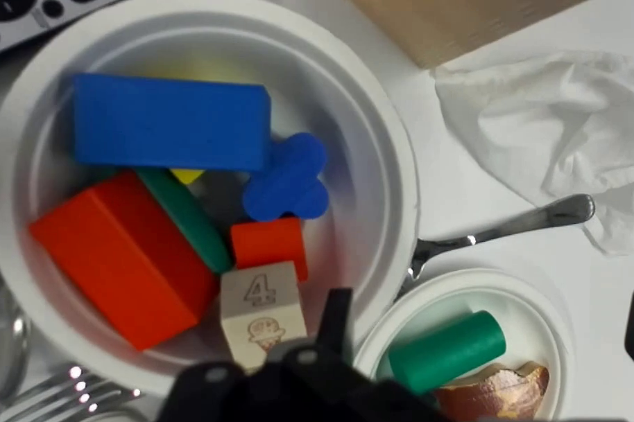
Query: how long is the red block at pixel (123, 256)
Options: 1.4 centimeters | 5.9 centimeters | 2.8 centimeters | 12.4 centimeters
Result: 5.9 centimeters
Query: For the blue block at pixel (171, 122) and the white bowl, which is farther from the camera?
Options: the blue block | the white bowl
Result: the white bowl
